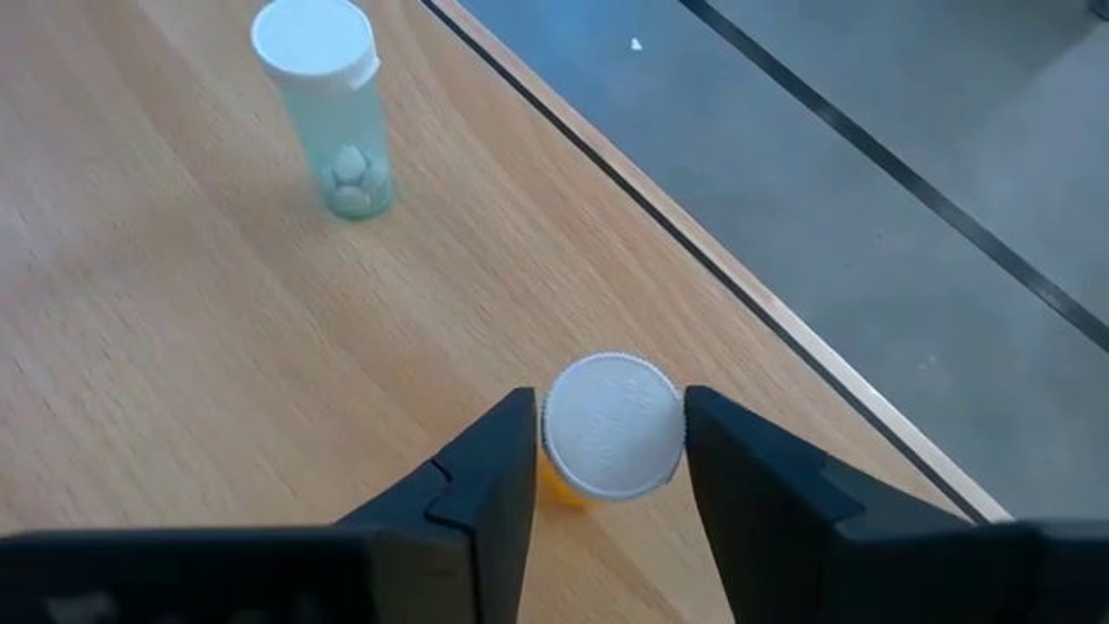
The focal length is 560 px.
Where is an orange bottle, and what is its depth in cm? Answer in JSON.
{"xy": [610, 430], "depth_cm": 9.9}
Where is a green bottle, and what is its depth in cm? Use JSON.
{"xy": [330, 108], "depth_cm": 14.1}
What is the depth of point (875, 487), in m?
0.07
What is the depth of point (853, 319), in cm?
130.1
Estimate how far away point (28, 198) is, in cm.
16.4
